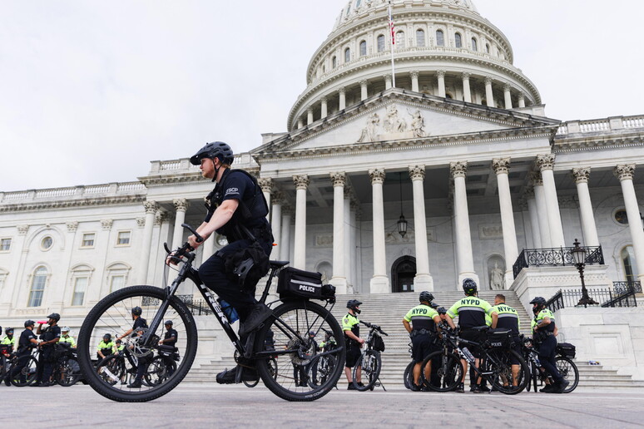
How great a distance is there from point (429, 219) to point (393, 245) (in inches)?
133

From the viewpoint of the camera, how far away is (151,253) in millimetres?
35438

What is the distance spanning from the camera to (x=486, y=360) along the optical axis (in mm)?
8555

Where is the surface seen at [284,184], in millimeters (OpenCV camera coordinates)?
(-2564, -2000, 33344)

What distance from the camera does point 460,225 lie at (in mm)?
27625

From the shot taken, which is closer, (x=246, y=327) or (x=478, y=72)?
(x=246, y=327)

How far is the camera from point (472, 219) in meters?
36.1

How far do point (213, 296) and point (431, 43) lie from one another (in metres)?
52.4

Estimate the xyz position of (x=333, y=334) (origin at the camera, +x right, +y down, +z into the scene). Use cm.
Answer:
(11, 116, 473)

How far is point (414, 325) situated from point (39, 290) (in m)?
39.0

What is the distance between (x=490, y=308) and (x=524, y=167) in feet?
76.2

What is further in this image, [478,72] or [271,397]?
[478,72]

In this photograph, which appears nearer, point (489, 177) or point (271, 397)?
point (271, 397)

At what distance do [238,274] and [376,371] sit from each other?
6504 mm

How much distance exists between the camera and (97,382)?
3848 millimetres

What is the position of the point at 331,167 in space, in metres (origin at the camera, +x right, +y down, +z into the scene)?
(0.61, -2.98, 31.19)

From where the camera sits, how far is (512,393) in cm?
807

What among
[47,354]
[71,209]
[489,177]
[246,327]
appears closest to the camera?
[246,327]

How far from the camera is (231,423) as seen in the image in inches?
95.4

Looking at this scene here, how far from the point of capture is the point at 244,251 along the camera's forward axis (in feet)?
14.2

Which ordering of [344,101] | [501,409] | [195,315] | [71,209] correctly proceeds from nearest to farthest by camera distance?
[501,409] → [195,315] → [71,209] → [344,101]

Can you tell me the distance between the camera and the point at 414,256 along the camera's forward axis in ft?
121

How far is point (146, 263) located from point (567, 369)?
30044 millimetres
